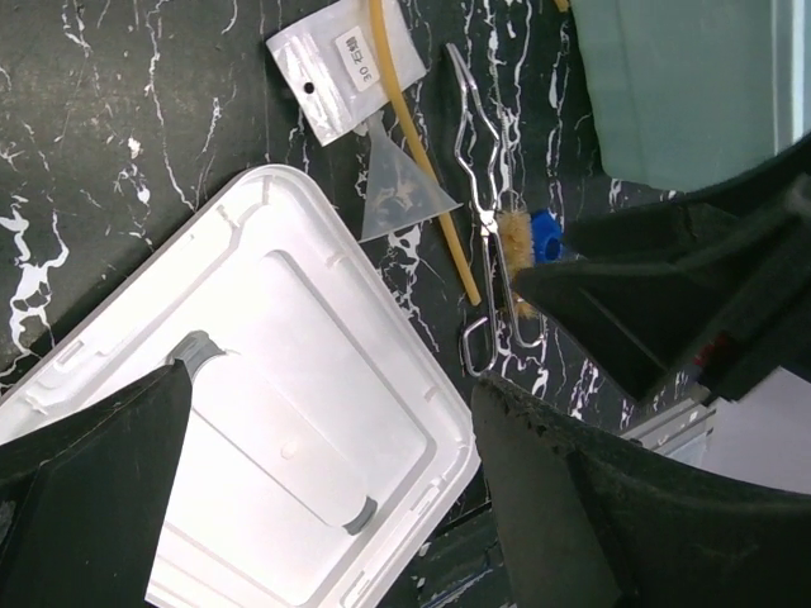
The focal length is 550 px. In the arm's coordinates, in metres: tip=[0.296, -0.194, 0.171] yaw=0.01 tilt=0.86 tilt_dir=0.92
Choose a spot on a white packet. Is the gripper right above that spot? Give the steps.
White packet: at (323, 47)
Going straight down, the gripper lands at: (155, 287)
Error right in the picture: about 0.093 m
Error up in the picture: about 0.118 m
Picture right, in the arm's axes = (cos(yaw), sin(yaw)) = (cos(0.01), sin(0.01)) = (1.000, 0.010)
Picture up, in the arm's axes = (-sin(yaw), cos(yaw)) = (-0.010, 1.000)
Move = error right * picture right + error up * picture up = 0.093 * (1.000, 0.010) + 0.118 * (-0.010, 1.000) = (0.092, 0.119) m
New position = tip + move = (0.296, -0.194) + (0.092, 0.119) = (0.388, -0.075) m
Length of the move = sqrt(0.092^2 + 0.119^2) = 0.150 m
Lined up (within 0.02 m)? 0.150 >= 0.02, so no
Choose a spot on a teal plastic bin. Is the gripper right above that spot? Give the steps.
Teal plastic bin: at (715, 72)
Going straight down, the gripper lands at: (155, 287)
Error right in the picture: about 0.325 m
Error up in the picture: about 0.118 m
Picture right, in the arm's axes = (cos(yaw), sin(yaw)) = (cos(0.01), sin(0.01)) = (1.000, 0.010)
Picture up, in the arm's axes = (-sin(yaw), cos(yaw)) = (-0.010, 1.000)
Move = error right * picture right + error up * picture up = 0.325 * (1.000, 0.010) + 0.118 * (-0.010, 1.000) = (0.324, 0.121) m
New position = tip + move = (0.296, -0.194) + (0.324, 0.121) = (0.620, -0.073) m
Length of the move = sqrt(0.324^2 + 0.121^2) = 0.346 m
Lined up (within 0.02 m)? 0.346 >= 0.02, so no
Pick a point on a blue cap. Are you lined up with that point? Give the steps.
Blue cap: at (544, 224)
Going straight down, the gripper lands at: (155, 287)
Error right in the picture: about 0.303 m
Error up in the picture: about 0.017 m
Picture right, in the arm's axes = (cos(yaw), sin(yaw)) = (cos(0.01), sin(0.01)) = (1.000, 0.010)
Picture up, in the arm's axes = (-sin(yaw), cos(yaw)) = (-0.010, 1.000)
Move = error right * picture right + error up * picture up = 0.303 * (1.000, 0.010) + 0.017 * (-0.010, 1.000) = (0.303, 0.020) m
New position = tip + move = (0.296, -0.194) + (0.303, 0.020) = (0.599, -0.174) m
Length of the move = sqrt(0.303^2 + 0.020^2) = 0.304 m
Lined up (within 0.02 m)? 0.304 >= 0.02, so no
